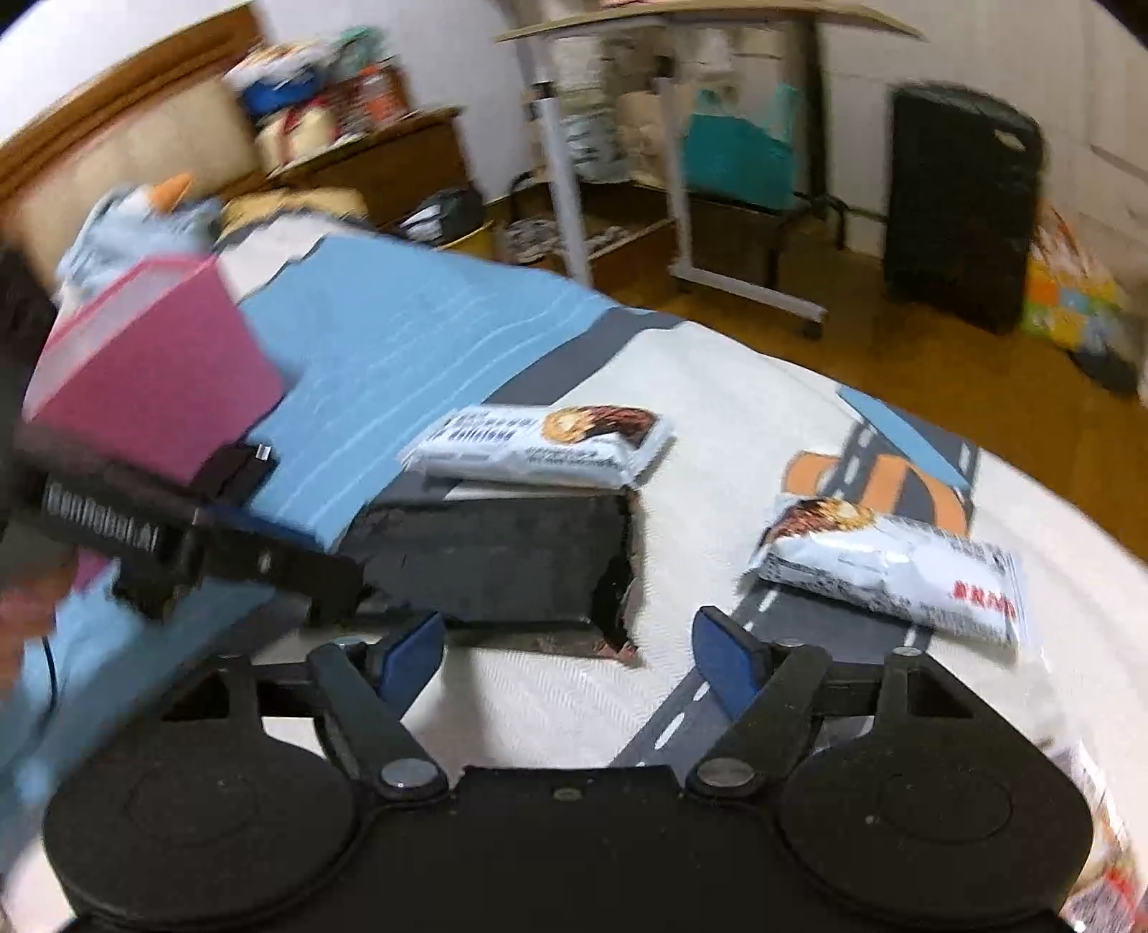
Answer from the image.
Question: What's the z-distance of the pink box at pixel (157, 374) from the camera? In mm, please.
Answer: About 235 mm.

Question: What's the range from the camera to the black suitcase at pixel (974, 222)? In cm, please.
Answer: About 75.5 cm.

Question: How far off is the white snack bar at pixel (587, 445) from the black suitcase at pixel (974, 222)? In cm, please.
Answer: About 117.2 cm.

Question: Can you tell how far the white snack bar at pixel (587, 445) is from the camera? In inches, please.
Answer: About 7.2 in.

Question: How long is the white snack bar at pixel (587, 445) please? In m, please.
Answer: About 0.102 m.

